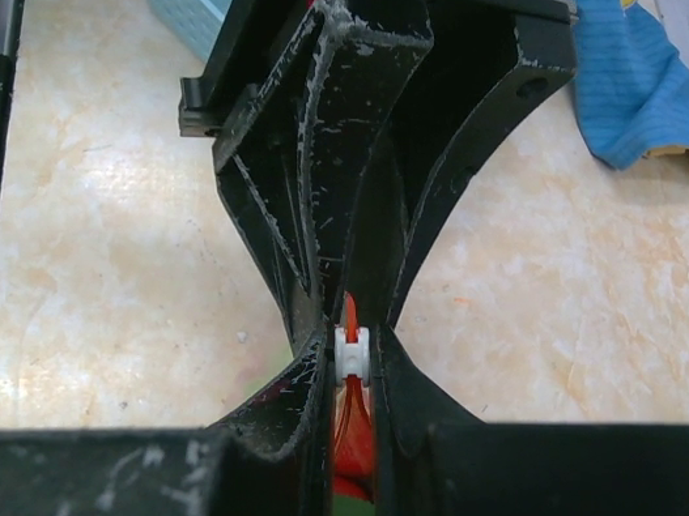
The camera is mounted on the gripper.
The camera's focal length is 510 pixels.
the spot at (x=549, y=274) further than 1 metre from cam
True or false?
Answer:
False
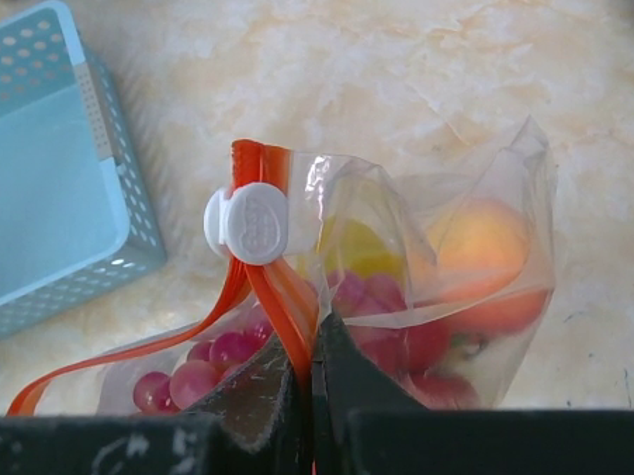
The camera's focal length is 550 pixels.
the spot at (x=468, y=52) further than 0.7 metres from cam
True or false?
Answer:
False
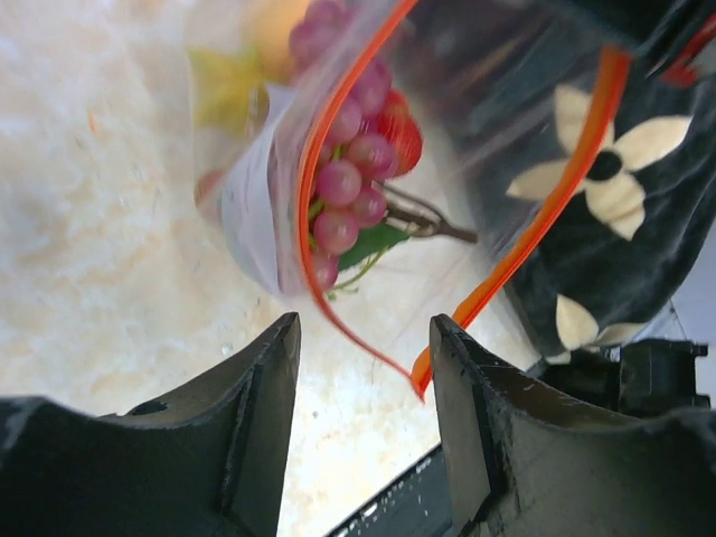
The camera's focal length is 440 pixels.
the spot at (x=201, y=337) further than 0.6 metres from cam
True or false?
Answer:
False
